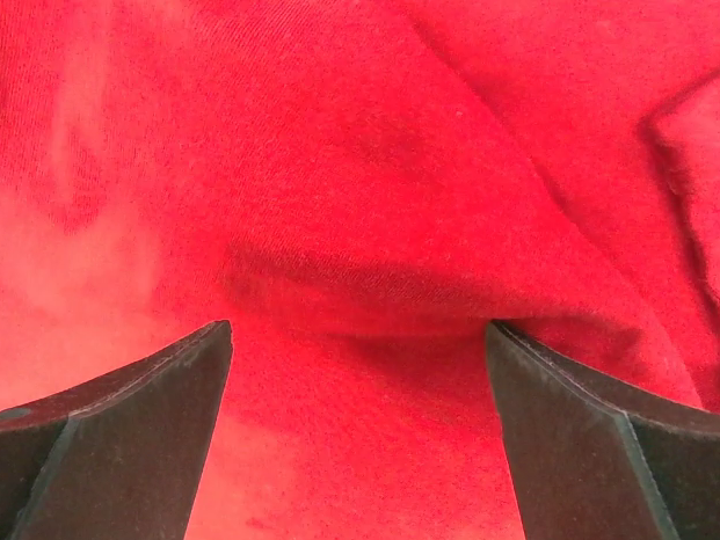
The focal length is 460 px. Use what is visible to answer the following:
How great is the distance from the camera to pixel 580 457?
8.4 cm

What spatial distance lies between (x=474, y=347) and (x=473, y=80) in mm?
86

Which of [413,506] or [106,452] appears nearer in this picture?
[106,452]

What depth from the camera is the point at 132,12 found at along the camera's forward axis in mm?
139

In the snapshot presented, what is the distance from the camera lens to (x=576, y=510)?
0.282 feet

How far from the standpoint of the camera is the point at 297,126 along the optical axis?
141 millimetres

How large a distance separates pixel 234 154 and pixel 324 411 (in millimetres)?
101

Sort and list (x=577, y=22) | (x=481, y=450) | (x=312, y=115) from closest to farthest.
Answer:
(x=577, y=22) < (x=312, y=115) < (x=481, y=450)

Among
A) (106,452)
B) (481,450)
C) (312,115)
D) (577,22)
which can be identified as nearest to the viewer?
(106,452)

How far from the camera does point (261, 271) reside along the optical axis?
15.6 cm

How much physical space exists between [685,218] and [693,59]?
1.61 inches

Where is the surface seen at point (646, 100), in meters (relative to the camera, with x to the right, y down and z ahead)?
(0.075, -0.045, 0.119)

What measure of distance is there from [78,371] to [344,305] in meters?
0.129

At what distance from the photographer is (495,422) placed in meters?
0.162

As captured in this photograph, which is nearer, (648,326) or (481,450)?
(648,326)

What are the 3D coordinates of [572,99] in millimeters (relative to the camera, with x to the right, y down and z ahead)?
(58, -47, 124)

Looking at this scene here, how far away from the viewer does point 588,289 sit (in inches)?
5.23

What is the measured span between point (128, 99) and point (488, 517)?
19.9 centimetres

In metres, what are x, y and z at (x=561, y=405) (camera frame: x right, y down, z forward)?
(0.041, 0.028, 0.092)

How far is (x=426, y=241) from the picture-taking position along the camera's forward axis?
0.140 metres

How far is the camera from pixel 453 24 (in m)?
0.125

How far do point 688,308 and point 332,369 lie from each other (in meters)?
0.118

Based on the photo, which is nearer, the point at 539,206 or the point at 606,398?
the point at 606,398
